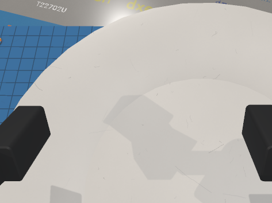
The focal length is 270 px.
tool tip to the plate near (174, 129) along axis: 1 in
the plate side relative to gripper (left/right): right
